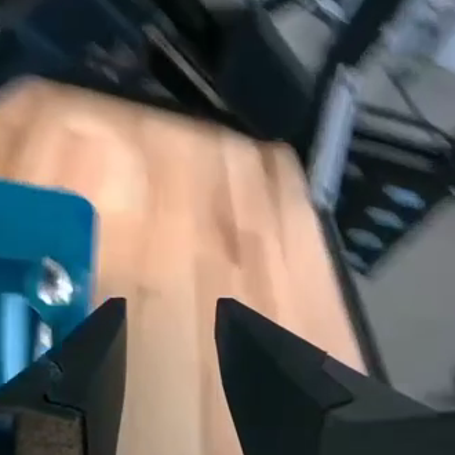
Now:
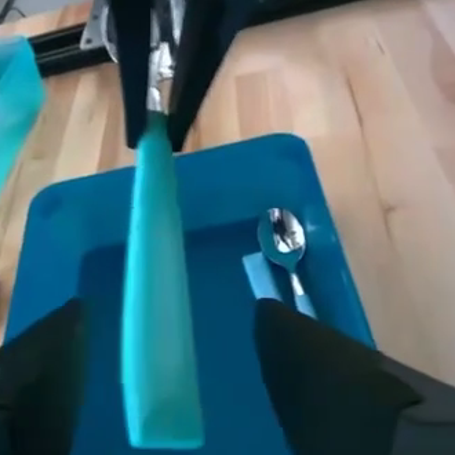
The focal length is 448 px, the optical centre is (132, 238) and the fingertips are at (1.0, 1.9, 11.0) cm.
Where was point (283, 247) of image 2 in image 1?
[44, 295]
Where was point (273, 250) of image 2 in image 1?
[34, 295]
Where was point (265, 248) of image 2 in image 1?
[27, 291]
